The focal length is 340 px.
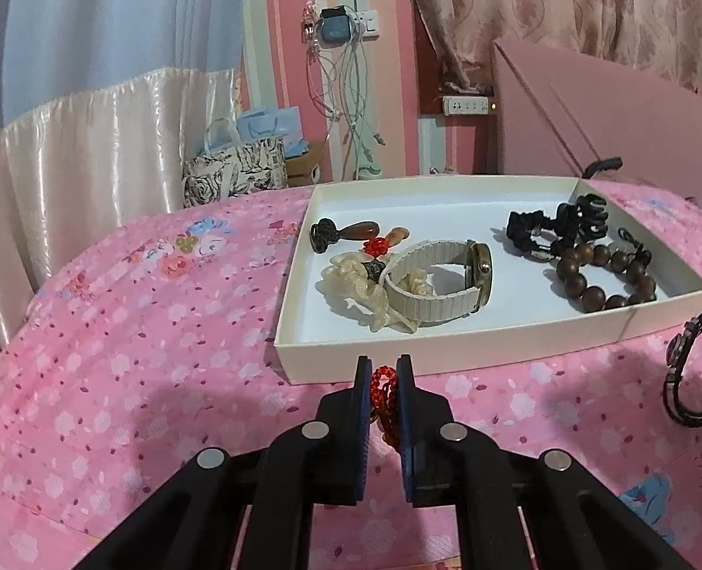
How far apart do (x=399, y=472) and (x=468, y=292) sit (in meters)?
0.112

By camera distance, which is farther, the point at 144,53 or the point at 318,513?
the point at 144,53

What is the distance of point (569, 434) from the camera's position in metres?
0.133

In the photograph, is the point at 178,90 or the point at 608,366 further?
the point at 178,90

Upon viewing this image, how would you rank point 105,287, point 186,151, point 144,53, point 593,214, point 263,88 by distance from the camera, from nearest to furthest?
1. point 593,214
2. point 105,287
3. point 144,53
4. point 186,151
5. point 263,88

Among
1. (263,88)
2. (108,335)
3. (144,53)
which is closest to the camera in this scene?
(108,335)

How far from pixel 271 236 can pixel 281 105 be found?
2.663ft

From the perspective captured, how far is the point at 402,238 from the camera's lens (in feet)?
1.003

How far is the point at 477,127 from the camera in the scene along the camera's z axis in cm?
96.1

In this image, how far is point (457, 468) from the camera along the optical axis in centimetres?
6.3

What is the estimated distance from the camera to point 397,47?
82.8 cm

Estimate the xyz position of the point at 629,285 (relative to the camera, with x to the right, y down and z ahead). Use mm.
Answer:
(235, 0, 215)

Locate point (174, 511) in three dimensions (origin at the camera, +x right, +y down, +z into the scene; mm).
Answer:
(-36, 44, 49)

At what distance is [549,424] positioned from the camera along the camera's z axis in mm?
141

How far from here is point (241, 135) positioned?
929 millimetres

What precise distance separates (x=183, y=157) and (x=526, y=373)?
0.710m

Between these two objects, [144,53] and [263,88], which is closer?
[144,53]

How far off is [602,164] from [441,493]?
1.192m

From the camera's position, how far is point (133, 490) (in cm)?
12.8

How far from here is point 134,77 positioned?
0.399 metres

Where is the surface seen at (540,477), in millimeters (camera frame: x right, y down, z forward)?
(39, 41, 54)

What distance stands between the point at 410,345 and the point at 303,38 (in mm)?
1033

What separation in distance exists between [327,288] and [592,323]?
189mm
